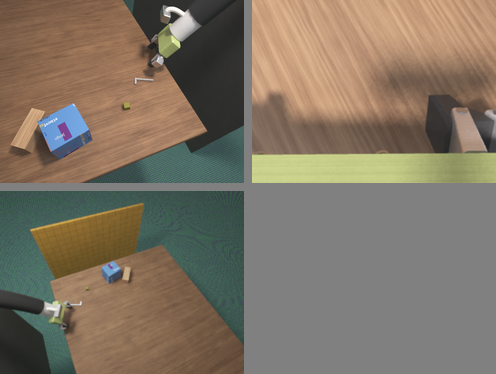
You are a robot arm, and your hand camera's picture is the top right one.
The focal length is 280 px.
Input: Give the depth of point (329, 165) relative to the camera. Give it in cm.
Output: 6.8 cm.
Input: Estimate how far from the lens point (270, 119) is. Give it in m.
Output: 0.170 m.
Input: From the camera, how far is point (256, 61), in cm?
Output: 17.7 cm.
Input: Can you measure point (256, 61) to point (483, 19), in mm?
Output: 144 mm.
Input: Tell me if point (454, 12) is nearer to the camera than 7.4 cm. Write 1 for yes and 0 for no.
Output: 0
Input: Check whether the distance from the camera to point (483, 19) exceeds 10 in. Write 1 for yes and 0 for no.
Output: 0
